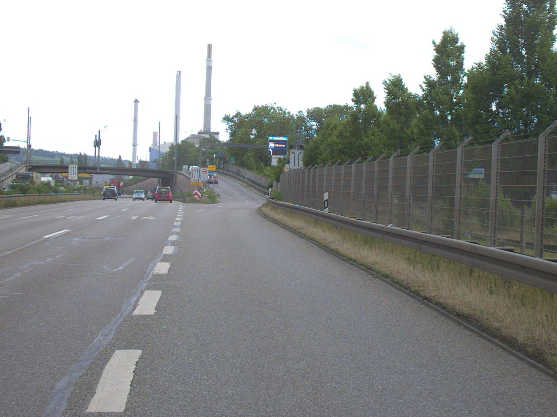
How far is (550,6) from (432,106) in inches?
344

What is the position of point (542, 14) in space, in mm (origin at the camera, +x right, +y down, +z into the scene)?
(6190, -4530, 28094)

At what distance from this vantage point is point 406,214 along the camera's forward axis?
89.3ft

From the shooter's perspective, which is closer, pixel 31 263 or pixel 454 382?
pixel 454 382

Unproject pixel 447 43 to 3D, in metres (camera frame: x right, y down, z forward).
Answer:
(5.13, -4.96, 36.25)

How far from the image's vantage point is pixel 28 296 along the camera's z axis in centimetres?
1604

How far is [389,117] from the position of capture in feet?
169

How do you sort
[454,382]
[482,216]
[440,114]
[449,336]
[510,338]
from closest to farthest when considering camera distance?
[454,382] → [510,338] → [449,336] → [482,216] → [440,114]

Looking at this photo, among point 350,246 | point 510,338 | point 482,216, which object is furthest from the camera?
point 350,246

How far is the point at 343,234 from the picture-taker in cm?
3249

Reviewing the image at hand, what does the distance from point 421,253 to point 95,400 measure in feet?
41.2

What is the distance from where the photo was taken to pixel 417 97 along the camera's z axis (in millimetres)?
43862

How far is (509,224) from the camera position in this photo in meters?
17.6

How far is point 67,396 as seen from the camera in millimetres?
8678

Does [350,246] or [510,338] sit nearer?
[510,338]

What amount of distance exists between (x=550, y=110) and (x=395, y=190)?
161 inches

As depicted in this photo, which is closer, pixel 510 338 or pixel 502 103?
pixel 510 338

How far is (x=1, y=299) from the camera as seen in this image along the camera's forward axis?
15627 mm

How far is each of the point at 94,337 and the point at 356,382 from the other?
356 cm

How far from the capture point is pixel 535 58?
93.7 feet

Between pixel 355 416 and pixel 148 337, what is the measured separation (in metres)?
4.42

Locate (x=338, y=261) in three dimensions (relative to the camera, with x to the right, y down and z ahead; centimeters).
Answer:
(123, 107, 2455)

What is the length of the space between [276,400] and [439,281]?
8730mm
